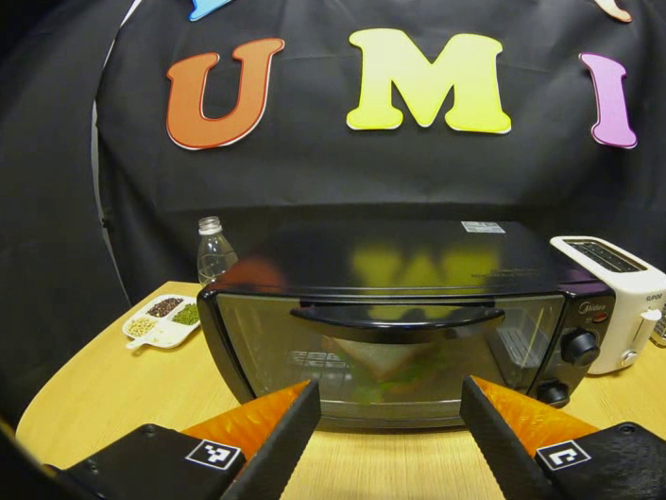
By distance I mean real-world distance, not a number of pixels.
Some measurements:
Going straight from pixel (x=591, y=253) to pixel (x=506, y=56) covers 20.2 inches.
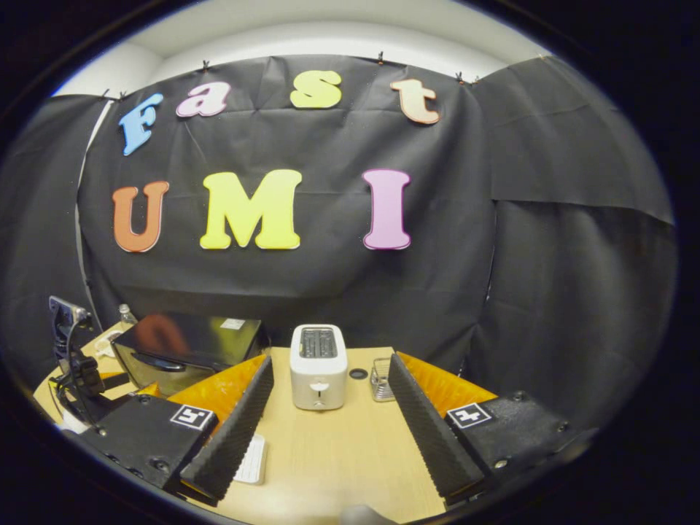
Going straight from the white toaster near (x=318, y=367) to the oven near (x=184, y=347) covers 10.9 inches.
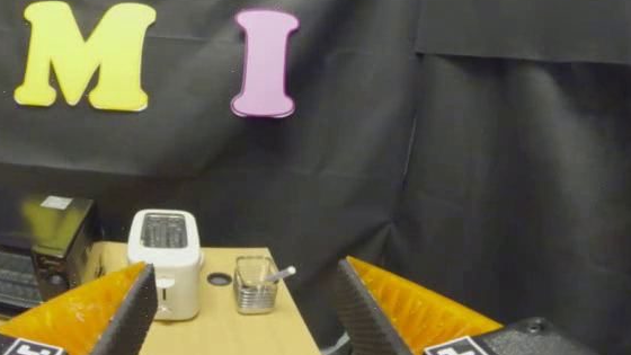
Going straight from pixel (x=169, y=273) to the toaster near (x=169, y=259) covers 1.1 inches.
